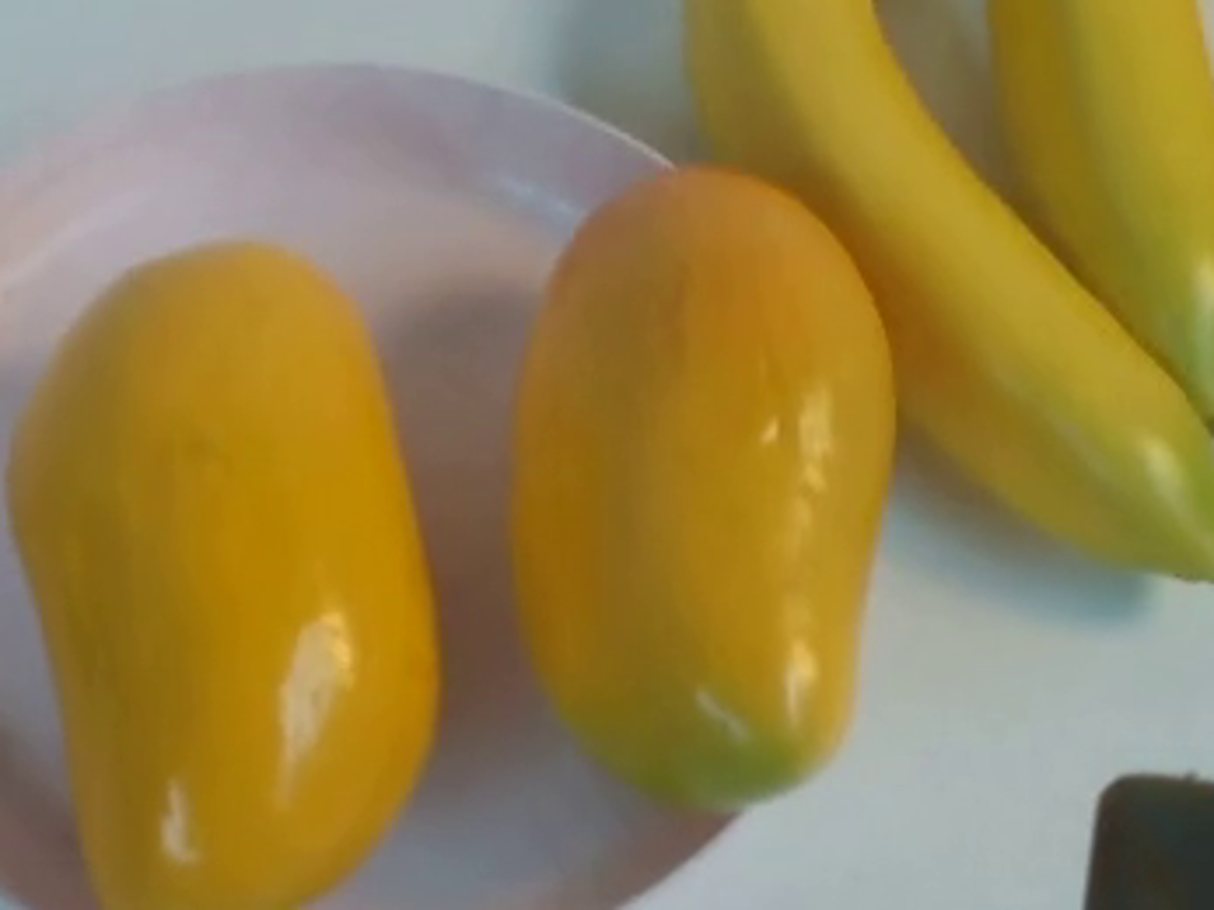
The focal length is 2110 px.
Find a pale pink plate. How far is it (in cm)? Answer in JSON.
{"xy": [425, 187], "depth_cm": 41.0}
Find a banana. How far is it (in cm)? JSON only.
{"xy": [1033, 390], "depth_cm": 35.4}
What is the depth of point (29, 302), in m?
0.400
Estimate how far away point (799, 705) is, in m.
0.300
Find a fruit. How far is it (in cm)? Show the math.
Location: (215, 530)
Opposite edges: (156, 261), (298, 903)
Apparent size = sqrt((298 - 156)**2 + (903 - 261)**2) = 658 px
Physical size ~ 10.6 cm
Distance from the camera = focal length * physical size / apparent size = 2110 * 10.6 / 658 = 34.0 cm
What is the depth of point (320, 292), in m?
0.348
